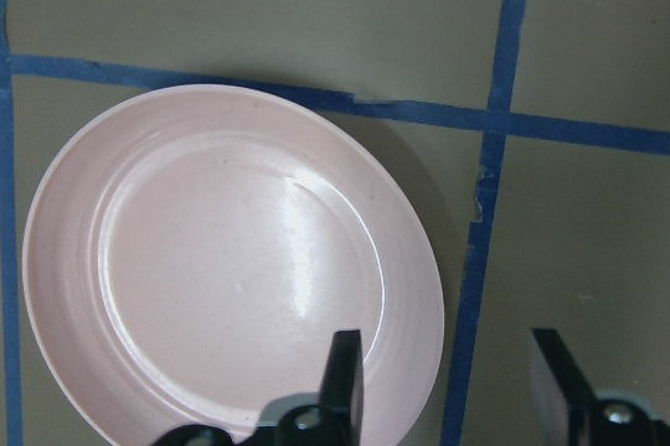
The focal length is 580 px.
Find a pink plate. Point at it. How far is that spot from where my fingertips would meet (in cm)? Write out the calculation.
Where the fingertips would meet: pixel (443, 363), depth ≈ 16.0 cm
Pink plate: pixel (212, 229), depth ≈ 27.7 cm
Ahead = object depth − fingertip depth = 27.7 − 16.0 = 11.7 cm
Right of the fingertips ≈ -10.2 cm
Down from the fingertips ≈ -2.2 cm
Distance = √(ahead² + right² + down²) = √(11.7² + (-10.2)² + (-2.2)²) = 15.7 cm
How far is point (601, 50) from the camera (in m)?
0.237
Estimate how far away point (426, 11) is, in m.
0.245
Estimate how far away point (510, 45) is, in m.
0.242
